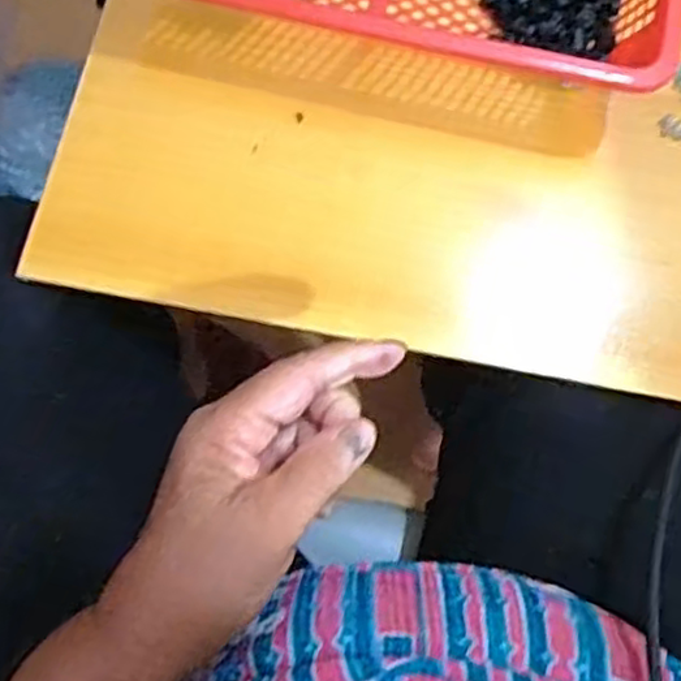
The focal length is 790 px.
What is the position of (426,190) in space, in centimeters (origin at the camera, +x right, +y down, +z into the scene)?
(4.7, -8.1, 41.1)

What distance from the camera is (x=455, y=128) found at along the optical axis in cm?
41.2

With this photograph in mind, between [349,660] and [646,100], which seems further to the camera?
[646,100]

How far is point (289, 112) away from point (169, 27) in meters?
0.08

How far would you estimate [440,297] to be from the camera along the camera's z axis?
16.69 inches

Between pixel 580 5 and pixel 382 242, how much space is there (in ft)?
0.55

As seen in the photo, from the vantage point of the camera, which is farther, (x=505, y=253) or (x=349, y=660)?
(x=505, y=253)

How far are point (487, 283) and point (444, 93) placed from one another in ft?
0.35

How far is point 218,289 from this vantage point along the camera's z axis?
0.42m

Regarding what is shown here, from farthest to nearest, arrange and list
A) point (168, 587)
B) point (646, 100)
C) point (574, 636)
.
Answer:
point (646, 100) → point (574, 636) → point (168, 587)

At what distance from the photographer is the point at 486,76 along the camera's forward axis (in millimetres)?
412

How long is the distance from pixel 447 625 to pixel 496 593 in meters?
0.03

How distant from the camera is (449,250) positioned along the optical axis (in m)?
0.42

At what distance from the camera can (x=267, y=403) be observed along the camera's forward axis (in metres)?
0.33

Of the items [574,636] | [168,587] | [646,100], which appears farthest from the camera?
[646,100]

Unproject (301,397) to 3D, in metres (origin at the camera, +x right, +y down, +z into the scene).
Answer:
(-0.015, 0.021, 0.340)

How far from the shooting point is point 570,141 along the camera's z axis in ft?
1.36

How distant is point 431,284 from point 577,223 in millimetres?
88

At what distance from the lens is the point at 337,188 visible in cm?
41.2

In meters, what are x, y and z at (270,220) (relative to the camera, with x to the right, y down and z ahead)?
(-0.037, -0.066, 0.419)

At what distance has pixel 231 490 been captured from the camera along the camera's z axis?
1.040ft

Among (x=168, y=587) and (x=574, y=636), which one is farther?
(x=574, y=636)

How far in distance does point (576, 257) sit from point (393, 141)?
0.389 ft
